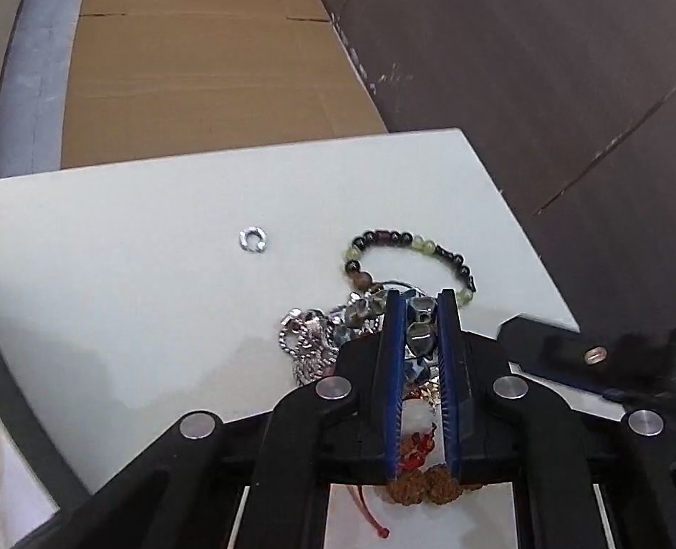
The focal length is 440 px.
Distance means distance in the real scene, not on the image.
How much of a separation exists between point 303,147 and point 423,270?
0.335ft

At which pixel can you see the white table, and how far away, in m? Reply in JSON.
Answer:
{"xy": [130, 271], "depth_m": 0.190}

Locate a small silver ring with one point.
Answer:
(253, 237)

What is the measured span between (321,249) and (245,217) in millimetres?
43

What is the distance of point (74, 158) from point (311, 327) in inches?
26.62

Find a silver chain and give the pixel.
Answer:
[306, 343]

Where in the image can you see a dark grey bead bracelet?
[420, 339]

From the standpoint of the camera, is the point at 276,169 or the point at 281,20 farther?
the point at 281,20

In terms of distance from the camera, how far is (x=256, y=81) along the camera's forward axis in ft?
2.886

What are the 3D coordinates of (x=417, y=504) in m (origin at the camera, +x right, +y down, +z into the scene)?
(0.033, 0.112, 0.190)

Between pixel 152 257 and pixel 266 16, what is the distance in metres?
1.028

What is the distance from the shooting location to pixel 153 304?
189 mm

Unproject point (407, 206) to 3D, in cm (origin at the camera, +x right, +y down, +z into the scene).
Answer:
(4.2, -4.1, 26.4)

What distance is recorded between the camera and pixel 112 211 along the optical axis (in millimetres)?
197

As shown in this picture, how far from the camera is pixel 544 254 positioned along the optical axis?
26.68 inches

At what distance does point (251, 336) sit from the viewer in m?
0.200

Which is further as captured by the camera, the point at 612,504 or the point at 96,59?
the point at 96,59

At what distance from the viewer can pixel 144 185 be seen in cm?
20.9

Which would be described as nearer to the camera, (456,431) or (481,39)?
(456,431)

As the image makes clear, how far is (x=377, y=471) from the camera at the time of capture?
74mm

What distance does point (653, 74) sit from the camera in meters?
0.433
